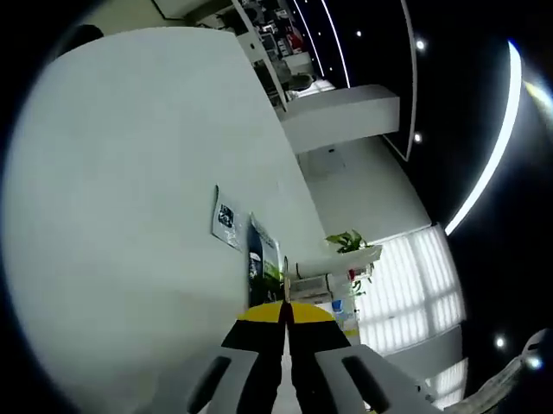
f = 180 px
the surface at (378, 216) vs the small white card @ (226, 219) nearer = The small white card @ (226, 219).
the packet @ (263, 259) depth (from camera) = 0.9 ft.
more distant of the surface at (377, 203) / the surface at (333, 147) = The surface at (333, 147).
